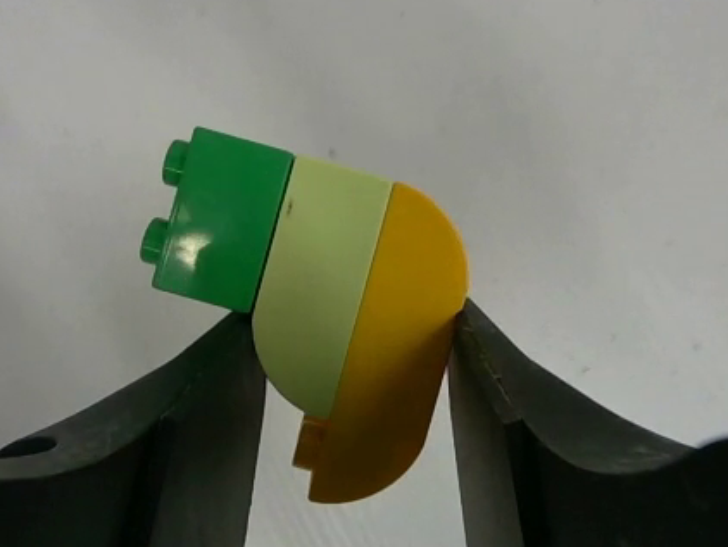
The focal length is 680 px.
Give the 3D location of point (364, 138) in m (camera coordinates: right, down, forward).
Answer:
(0.000, -0.055, 0.275)

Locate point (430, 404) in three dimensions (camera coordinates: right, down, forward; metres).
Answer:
(0.013, 0.025, 0.132)

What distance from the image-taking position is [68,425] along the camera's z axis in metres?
0.09

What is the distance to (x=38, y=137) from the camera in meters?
0.26

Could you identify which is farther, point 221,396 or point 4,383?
point 4,383

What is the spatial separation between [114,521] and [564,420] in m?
0.05

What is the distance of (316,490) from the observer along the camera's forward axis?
0.436 ft

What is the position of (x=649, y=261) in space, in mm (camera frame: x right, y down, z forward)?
(118, -5, 278)

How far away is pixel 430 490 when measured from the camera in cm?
25.8

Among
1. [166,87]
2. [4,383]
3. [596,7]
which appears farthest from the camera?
[596,7]

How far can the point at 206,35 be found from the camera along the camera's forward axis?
275 mm

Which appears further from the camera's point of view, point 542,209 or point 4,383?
point 542,209

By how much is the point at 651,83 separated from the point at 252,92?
0.17 m

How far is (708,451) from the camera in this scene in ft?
0.13

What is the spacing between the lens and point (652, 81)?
0.951 feet

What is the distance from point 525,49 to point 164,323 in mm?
187

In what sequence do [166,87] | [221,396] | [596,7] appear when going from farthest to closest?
[596,7]
[166,87]
[221,396]

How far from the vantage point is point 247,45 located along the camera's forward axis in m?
0.28

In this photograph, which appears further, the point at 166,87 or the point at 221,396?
the point at 166,87

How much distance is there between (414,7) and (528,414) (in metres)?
0.24

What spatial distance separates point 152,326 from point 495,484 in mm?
194

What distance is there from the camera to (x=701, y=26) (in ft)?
0.97

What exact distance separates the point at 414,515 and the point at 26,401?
147 millimetres
